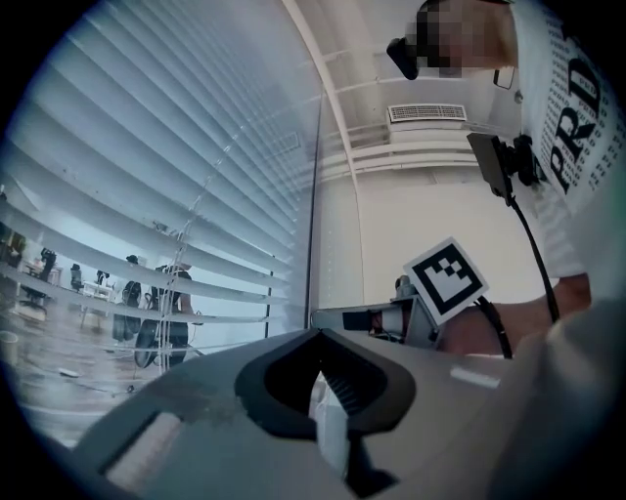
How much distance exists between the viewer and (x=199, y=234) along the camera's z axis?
0.098 metres

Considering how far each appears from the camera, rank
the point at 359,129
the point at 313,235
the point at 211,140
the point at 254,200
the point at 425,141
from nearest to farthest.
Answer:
the point at 211,140 < the point at 254,200 < the point at 313,235 < the point at 425,141 < the point at 359,129

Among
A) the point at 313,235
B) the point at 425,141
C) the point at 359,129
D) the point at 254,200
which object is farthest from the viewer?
the point at 359,129

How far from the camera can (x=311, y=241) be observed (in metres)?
0.230

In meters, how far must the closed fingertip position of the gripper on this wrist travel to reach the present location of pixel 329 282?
0.297

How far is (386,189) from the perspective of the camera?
1794 mm

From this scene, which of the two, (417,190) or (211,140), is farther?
(417,190)

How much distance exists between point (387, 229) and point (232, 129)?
1.724 m

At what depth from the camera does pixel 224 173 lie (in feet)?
0.396

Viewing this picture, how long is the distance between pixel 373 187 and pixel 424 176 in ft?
2.659

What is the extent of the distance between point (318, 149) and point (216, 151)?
0.952ft

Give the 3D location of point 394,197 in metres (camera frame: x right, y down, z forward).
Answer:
(1.021, -0.679, 1.713)

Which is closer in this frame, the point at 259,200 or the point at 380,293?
the point at 259,200

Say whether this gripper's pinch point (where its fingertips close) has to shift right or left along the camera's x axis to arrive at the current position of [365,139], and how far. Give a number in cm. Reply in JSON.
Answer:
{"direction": "right", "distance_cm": 67.9}

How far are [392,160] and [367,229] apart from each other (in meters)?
0.912

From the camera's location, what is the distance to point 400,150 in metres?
1.361

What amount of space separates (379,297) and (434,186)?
5.560 ft

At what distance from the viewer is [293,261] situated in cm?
22.3

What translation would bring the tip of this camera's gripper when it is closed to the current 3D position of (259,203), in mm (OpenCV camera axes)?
(-76, -110, 58)

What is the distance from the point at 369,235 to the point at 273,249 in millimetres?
1588

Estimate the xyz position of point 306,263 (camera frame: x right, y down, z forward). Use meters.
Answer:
(-0.013, 0.020, 0.219)

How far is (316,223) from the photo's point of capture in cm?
24.9

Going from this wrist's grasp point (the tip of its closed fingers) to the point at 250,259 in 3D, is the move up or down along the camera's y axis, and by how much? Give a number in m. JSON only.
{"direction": "up", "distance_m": 0.044}

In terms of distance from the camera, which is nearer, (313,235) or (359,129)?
(313,235)

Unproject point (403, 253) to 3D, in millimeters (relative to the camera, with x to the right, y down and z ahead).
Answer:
(934, 35, 1432)

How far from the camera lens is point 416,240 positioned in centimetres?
143.8

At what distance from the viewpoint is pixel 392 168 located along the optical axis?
1.573 metres
